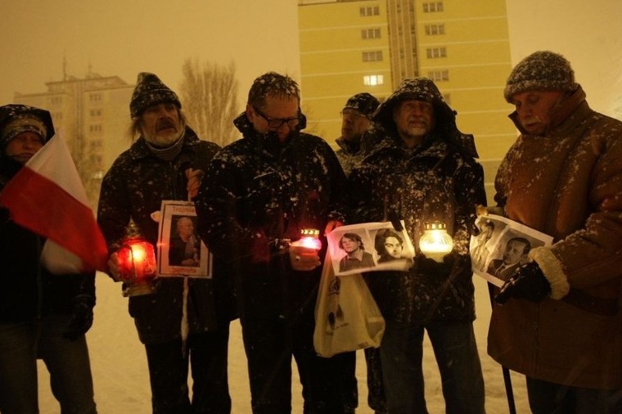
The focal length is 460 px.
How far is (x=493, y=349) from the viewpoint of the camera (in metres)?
2.75

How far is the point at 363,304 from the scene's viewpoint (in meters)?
2.83

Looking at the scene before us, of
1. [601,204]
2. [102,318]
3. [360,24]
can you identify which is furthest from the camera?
[360,24]

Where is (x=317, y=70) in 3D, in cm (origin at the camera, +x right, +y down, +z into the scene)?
(54, -1072, 3669)

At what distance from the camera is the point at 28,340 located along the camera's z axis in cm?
288

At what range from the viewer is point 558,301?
2.44 metres

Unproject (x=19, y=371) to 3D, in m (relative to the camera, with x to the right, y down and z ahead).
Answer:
(-1.78, 1.00, 2.79)

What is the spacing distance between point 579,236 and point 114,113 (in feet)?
200

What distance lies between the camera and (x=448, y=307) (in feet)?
9.29

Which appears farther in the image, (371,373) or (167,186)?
(371,373)

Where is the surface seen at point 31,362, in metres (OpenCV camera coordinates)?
(-1.75, 0.97, 2.86)

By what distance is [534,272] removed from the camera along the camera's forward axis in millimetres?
2336

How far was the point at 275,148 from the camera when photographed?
116 inches

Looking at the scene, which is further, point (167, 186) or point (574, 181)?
point (167, 186)

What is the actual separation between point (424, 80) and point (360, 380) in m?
3.41

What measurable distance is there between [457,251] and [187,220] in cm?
176

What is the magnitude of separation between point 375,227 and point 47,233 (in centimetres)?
206

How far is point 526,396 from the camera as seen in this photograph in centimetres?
439

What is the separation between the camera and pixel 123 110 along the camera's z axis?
55183 mm

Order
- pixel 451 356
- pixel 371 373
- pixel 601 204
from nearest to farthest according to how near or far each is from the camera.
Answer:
pixel 601 204
pixel 451 356
pixel 371 373

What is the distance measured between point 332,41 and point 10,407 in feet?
121

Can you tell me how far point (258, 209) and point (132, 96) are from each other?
1388 mm

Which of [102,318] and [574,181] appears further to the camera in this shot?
[102,318]
